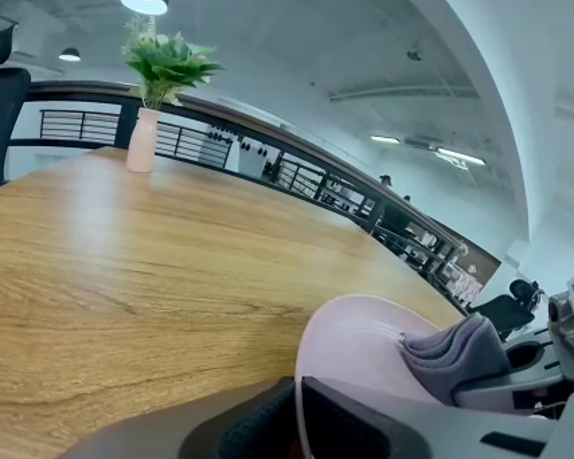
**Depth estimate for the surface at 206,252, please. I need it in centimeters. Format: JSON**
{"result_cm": 21.3}

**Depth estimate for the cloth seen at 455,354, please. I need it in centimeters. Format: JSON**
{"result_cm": 12.1}

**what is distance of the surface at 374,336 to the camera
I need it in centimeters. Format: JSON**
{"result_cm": 16.1}

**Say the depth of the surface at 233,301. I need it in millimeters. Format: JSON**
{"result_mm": 160}

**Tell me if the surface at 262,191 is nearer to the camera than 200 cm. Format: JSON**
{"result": true}

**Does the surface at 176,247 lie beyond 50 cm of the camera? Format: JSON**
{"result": false}

